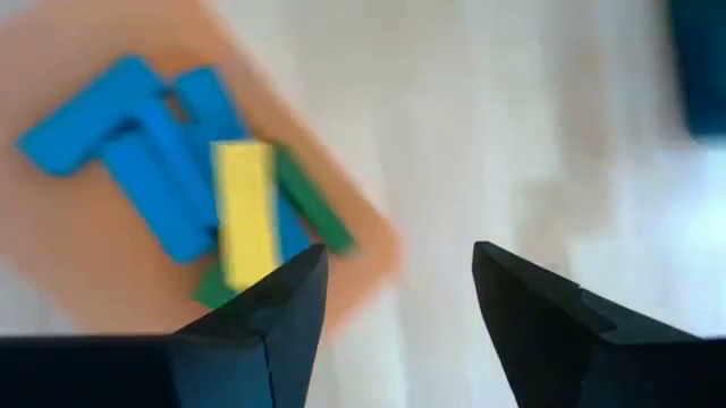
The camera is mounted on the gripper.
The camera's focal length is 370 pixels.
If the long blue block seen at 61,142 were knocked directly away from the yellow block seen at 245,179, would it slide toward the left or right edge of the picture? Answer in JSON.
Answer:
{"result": "left"}
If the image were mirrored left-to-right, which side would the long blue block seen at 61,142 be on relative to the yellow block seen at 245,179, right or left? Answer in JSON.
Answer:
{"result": "right"}
